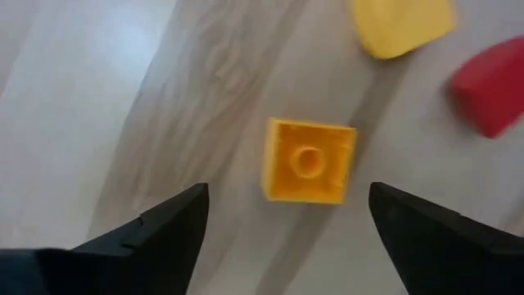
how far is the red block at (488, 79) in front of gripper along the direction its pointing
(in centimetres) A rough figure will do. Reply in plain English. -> The red block at (488, 79) is 2 centimetres ahead.
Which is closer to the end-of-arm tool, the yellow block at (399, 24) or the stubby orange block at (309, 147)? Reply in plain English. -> It's the stubby orange block that's closer.
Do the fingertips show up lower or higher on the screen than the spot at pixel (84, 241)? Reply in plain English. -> The fingertips are higher in the 2D image.
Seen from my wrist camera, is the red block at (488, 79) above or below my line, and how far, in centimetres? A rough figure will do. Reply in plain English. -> A correction of 5 centimetres up.
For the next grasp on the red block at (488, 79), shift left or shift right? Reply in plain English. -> For the red block at (488, 79), it's right.
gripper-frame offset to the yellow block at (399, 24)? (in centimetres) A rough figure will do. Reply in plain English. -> Move 4 centimetres right, 7 centimetres up and 2 centimetres forward.
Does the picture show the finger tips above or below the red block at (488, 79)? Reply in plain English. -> In the picture, the finger tips are below the red block at (488, 79).
